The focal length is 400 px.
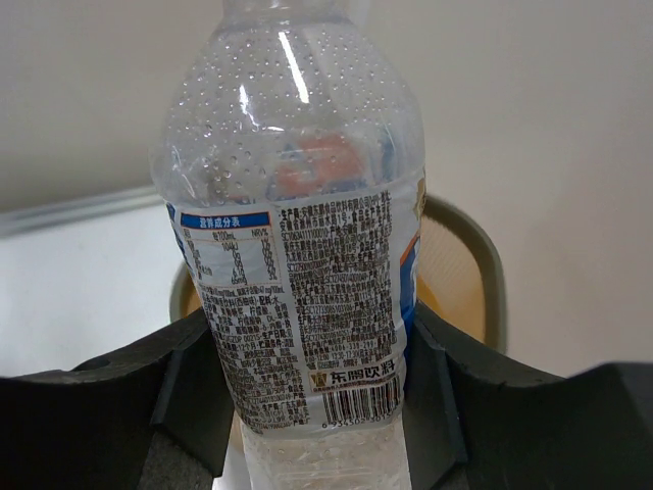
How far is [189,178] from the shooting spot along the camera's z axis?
8.2cm

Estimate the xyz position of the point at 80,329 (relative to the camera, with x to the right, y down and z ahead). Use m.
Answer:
(-0.355, 0.121, 0.551)

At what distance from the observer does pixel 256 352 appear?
9.3cm

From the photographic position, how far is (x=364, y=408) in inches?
4.00

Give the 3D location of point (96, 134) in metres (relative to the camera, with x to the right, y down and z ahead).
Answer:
(-0.401, -0.181, 0.664)

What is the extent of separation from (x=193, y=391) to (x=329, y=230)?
0.046 metres

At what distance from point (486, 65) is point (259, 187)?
0.495 m

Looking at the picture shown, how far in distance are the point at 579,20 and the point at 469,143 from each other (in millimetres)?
188

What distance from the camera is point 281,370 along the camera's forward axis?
95 millimetres

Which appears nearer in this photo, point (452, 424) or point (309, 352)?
point (452, 424)

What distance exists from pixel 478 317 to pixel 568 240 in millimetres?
170

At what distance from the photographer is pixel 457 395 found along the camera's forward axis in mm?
66

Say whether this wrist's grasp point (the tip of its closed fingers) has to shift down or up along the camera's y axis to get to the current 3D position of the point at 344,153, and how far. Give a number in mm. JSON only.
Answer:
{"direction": "up", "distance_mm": 37}

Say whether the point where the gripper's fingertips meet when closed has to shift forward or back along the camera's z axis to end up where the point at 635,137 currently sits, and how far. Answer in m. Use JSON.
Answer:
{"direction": "forward", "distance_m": 0.210}

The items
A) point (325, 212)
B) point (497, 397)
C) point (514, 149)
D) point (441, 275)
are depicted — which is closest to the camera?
point (497, 397)

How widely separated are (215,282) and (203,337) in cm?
1.7

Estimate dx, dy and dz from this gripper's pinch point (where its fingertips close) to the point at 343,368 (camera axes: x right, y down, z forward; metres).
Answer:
(0.008, 0.011, -0.053)

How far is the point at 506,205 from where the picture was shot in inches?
20.18

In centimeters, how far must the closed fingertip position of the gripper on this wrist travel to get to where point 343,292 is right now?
6.2

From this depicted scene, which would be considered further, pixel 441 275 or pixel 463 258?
pixel 441 275

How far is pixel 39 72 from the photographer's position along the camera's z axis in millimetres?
560

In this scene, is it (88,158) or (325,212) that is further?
(88,158)

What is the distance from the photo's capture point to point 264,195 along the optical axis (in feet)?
0.262

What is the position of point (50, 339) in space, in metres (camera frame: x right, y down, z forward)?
(-0.385, 0.131, 0.534)

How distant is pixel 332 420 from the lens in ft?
0.335

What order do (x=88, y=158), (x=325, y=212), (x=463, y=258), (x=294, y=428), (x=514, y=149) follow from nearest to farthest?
(x=325, y=212)
(x=294, y=428)
(x=463, y=258)
(x=514, y=149)
(x=88, y=158)

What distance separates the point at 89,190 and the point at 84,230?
12.4 centimetres
